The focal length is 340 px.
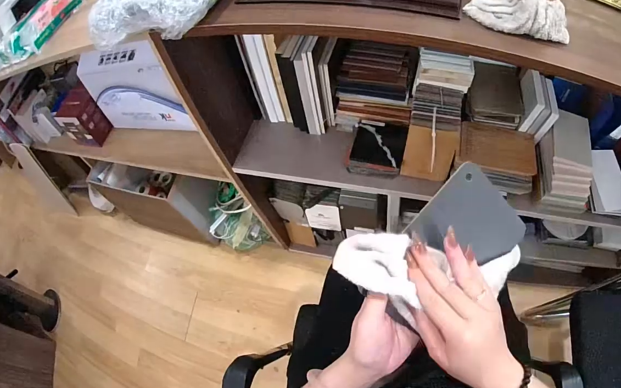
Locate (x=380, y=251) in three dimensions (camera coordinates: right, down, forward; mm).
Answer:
(55, 46, 261)

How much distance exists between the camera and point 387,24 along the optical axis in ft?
1.113

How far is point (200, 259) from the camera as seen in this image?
125.9 centimetres

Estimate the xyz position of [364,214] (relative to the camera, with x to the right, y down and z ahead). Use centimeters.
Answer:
(14.8, 5.5, 91.0)

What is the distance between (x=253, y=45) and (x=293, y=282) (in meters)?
0.787

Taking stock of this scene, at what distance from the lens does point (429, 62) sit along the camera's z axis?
1.789 feet

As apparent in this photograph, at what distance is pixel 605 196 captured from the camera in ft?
1.641

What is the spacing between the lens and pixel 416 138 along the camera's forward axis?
574 millimetres

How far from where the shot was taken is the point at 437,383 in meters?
0.326

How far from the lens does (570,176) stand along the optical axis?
0.495 meters

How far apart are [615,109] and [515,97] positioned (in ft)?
0.785

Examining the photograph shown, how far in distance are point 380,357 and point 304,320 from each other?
408 millimetres

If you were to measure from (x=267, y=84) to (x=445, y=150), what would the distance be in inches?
15.06

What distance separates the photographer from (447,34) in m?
0.321

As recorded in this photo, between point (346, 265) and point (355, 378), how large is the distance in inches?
4.63

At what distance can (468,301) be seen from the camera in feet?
0.822

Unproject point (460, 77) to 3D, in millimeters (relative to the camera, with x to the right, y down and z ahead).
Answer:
(264, -219, 549)
